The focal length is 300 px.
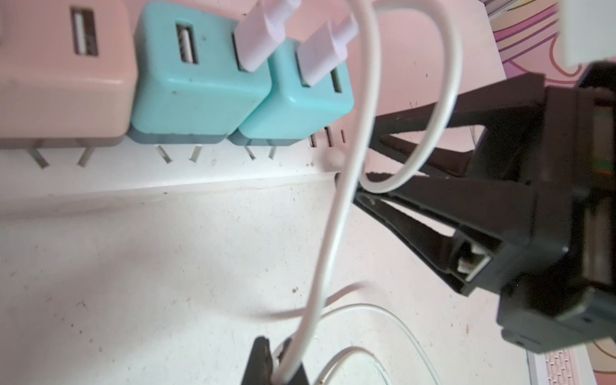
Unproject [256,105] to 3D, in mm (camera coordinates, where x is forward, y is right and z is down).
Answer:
(103, -19, -29)

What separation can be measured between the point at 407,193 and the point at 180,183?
104 mm

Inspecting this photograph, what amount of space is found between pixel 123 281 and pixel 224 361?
60 mm

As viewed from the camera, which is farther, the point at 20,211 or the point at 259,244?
the point at 259,244

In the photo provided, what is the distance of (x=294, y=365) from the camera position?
8.0 centimetres

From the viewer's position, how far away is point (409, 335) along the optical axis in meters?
0.233

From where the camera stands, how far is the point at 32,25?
5.7 centimetres

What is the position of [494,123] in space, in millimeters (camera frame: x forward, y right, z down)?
(153, 87, -31)

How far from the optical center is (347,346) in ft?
0.633

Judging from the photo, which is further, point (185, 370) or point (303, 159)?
point (303, 159)

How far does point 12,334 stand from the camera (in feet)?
0.300

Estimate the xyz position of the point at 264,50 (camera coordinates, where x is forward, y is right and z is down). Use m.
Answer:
(0.084, -0.013, -0.039)

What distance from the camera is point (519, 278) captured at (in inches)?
5.30

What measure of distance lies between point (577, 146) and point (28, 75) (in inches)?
6.98

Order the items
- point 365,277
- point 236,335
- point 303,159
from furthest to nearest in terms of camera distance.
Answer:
1. point 365,277
2. point 303,159
3. point 236,335

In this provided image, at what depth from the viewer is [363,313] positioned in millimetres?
208

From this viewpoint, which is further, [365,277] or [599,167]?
[365,277]

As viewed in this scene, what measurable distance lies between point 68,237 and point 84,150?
0.036m

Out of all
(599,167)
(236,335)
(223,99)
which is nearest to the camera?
(223,99)

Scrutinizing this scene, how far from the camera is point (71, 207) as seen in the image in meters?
0.108

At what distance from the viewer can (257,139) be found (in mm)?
134

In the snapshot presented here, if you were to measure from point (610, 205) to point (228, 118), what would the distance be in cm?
13.8
